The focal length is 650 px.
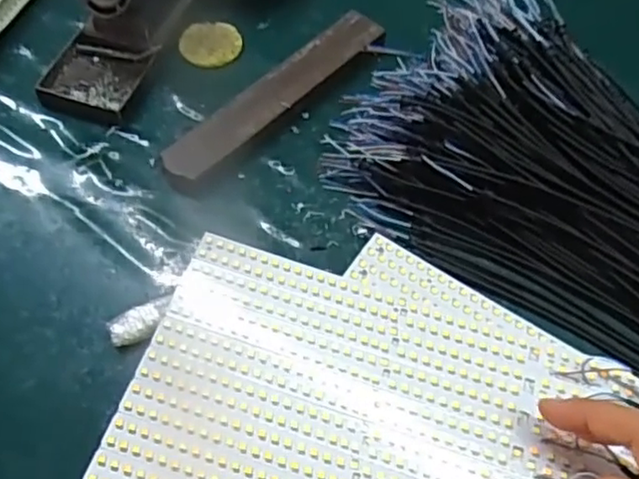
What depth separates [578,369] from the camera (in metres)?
0.337

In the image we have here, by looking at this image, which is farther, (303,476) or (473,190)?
(473,190)

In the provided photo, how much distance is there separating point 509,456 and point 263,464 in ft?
0.387

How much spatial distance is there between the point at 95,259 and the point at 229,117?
0.434 ft

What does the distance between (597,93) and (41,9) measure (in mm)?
430

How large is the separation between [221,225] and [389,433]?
6.97 inches

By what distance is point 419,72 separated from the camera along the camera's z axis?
0.421m

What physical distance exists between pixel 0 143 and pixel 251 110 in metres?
0.175

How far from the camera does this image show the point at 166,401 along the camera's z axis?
1.033 feet

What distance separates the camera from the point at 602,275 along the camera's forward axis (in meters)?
0.397

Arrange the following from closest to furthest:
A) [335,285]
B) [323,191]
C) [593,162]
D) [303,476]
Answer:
[303,476] → [335,285] → [593,162] → [323,191]

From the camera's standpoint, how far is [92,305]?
0.387 m

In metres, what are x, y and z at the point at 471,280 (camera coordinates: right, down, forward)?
(0.095, 0.026, 0.407)

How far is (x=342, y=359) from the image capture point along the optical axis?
0.333m

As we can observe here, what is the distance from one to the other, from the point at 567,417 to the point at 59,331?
0.910 feet

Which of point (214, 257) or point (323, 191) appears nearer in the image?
point (214, 257)

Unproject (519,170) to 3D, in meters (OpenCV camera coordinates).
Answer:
(0.123, -0.042, 0.404)

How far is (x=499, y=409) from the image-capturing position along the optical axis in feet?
1.066

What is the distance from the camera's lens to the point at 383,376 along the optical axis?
1.081 feet

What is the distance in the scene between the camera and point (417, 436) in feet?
1.034

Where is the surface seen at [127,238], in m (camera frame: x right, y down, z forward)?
(-0.124, -0.001, 0.417)

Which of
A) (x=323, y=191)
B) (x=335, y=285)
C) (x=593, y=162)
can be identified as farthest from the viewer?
(x=323, y=191)

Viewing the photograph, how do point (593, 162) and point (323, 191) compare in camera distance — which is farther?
point (323, 191)
